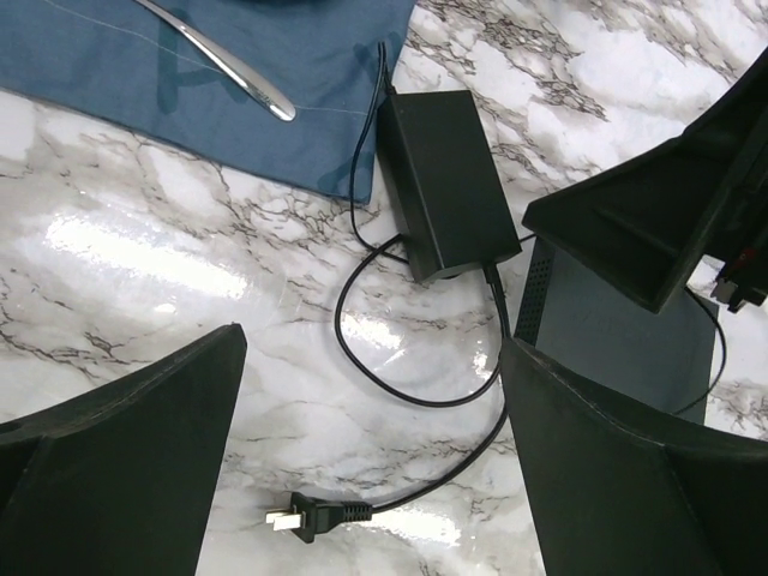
With respect to the gripper tips, the lateral displacement of the plug at (310,516) is 0.032 m left.
